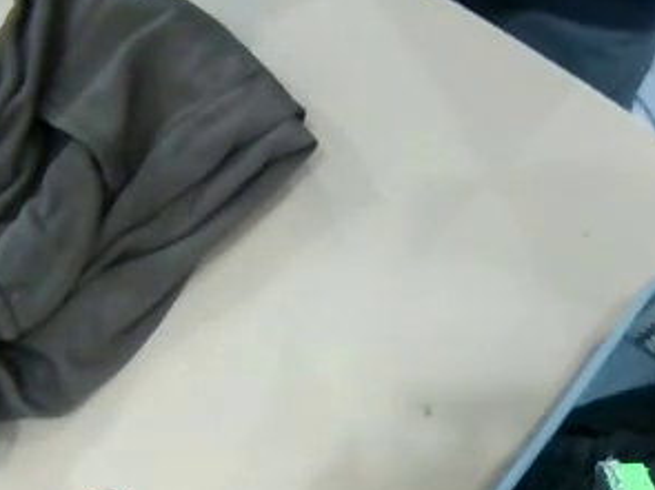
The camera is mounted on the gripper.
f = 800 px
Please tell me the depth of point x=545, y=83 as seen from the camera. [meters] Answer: About 0.554m
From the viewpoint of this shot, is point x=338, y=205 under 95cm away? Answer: Yes
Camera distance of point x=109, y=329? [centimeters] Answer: About 50.6cm
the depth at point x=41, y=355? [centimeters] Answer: About 49.6cm
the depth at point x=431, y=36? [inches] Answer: About 22.5in
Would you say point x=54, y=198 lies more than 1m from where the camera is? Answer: No
